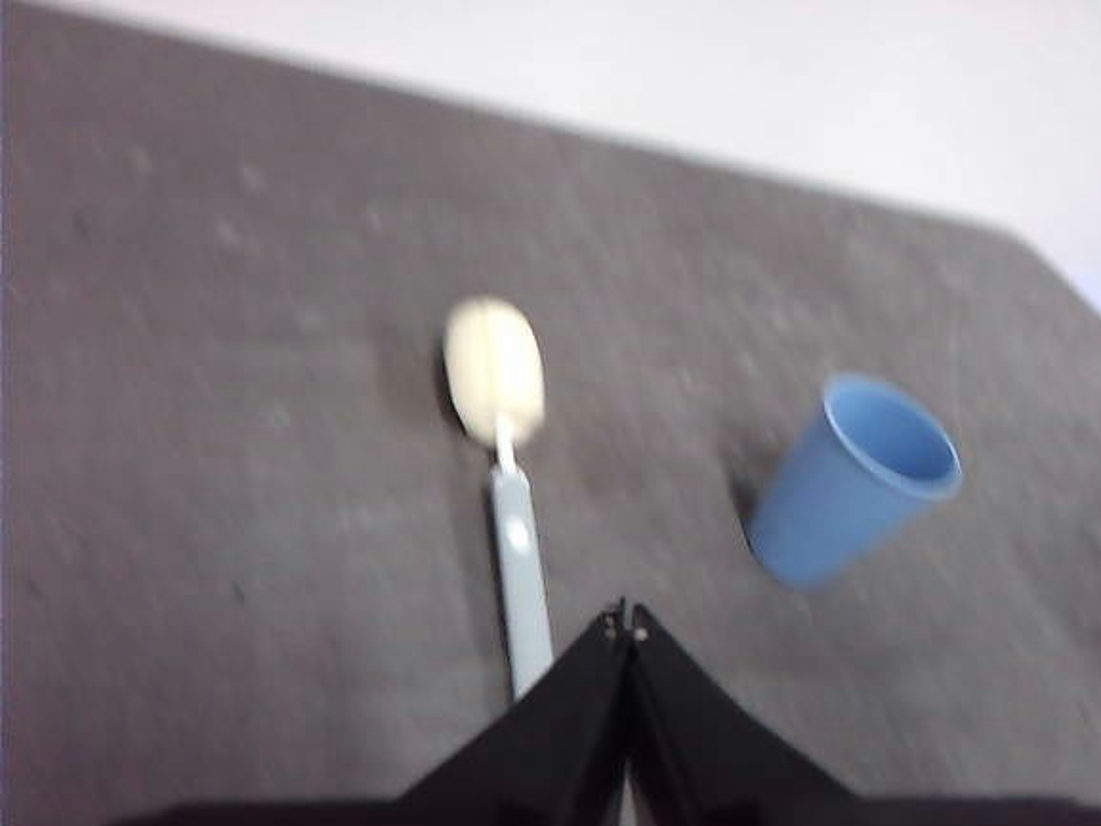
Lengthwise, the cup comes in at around 124 millimeters.
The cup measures 68 millimeters across.
